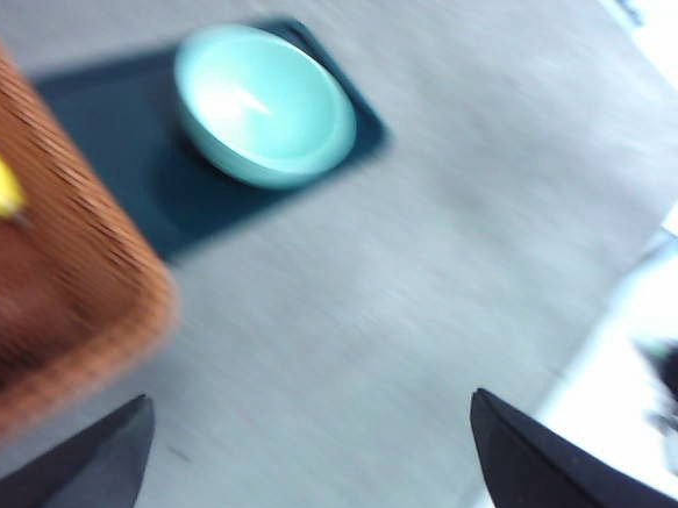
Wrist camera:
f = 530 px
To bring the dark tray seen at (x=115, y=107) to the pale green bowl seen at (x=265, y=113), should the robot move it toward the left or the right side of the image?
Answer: Right.
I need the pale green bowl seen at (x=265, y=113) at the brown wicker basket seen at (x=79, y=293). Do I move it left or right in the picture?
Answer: Left.
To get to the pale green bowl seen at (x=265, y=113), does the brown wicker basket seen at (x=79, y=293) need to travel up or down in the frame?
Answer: Up.
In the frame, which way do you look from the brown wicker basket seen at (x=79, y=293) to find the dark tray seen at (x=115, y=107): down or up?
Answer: Up.
